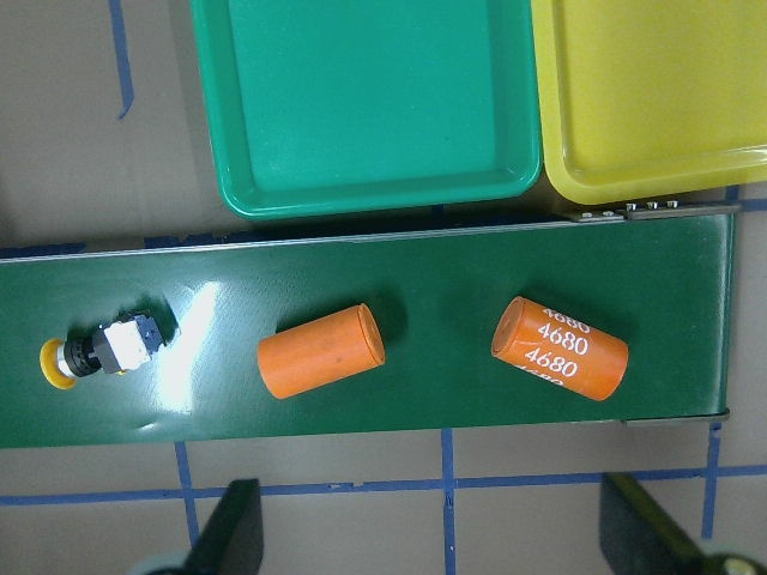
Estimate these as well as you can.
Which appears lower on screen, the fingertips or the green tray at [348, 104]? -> the fingertips
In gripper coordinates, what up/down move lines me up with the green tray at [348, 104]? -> 0.170 m up
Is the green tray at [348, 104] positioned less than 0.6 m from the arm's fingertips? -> yep
